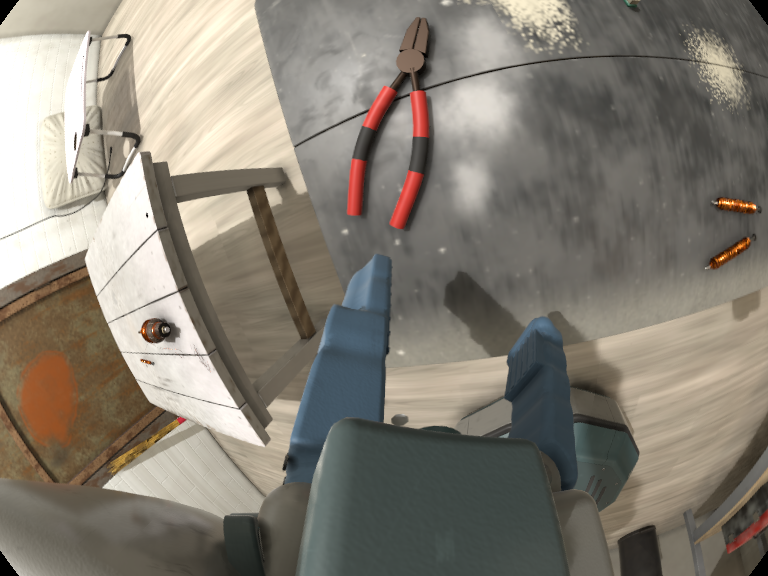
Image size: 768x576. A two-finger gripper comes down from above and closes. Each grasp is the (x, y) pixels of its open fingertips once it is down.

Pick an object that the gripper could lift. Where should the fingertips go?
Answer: [[730, 221], [731, 186]]

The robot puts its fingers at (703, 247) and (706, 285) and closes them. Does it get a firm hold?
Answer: No

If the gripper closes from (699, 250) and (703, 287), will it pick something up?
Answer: No

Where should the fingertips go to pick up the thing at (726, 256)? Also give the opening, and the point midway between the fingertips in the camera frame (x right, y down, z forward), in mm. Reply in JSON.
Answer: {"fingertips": [[728, 234], [730, 265]], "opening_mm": 32, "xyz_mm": [336, -36, 116]}

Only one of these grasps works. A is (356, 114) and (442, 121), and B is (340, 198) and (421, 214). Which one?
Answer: A

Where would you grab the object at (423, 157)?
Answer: [[359, 108], [446, 124]]

